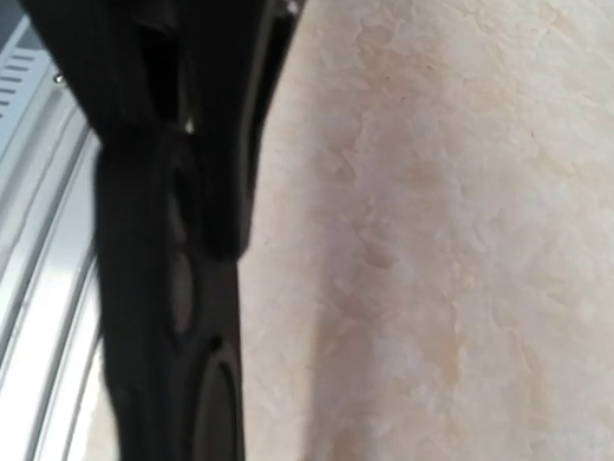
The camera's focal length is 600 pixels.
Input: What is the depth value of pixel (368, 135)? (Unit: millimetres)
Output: Somewhere near 396 mm.
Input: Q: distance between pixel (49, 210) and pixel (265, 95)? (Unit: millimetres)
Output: ~222 mm
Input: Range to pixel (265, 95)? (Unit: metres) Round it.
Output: Somewhere near 0.15 m.
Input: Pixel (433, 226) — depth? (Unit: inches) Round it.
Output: Pixel (433, 226) sits about 14 in away.
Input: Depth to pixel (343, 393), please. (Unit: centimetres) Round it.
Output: About 30 cm from the camera.
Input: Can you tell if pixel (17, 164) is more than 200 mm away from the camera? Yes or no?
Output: Yes.
